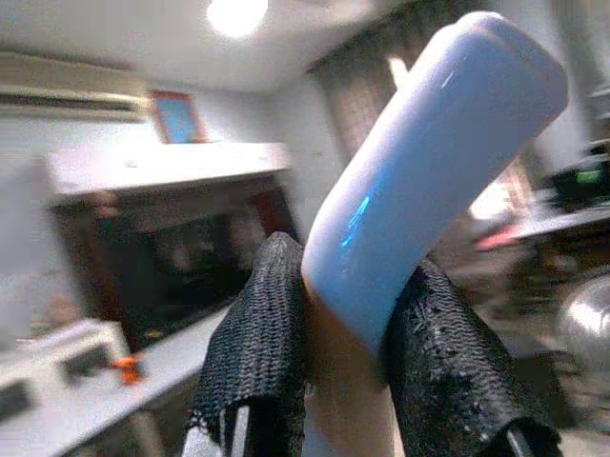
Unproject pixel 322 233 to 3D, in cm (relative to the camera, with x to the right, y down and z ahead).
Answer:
(0.3, 0.1, 7.6)

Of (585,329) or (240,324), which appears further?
(585,329)

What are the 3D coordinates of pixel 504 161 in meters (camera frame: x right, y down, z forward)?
(0.038, -0.012, 0.073)

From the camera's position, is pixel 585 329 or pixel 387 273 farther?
pixel 585 329

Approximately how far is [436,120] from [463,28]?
0.018 metres

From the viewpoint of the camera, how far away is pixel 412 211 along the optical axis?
71 mm

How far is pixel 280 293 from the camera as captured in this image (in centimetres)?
6.8

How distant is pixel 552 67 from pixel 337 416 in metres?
0.080

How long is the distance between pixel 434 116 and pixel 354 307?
3.8cm

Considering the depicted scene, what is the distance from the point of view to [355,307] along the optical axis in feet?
0.239

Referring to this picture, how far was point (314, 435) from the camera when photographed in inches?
3.36

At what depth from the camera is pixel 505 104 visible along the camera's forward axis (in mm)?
68

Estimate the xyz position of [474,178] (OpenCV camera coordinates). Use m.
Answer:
(0.031, -0.009, 0.072)

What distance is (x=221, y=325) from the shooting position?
67mm

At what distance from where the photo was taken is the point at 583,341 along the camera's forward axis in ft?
3.445

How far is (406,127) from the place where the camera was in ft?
0.231

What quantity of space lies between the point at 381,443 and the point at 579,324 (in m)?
1.248

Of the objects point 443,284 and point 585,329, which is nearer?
point 443,284

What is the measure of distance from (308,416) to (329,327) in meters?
0.023

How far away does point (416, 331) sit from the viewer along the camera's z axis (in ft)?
0.205

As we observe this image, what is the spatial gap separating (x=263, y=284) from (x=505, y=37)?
61 millimetres
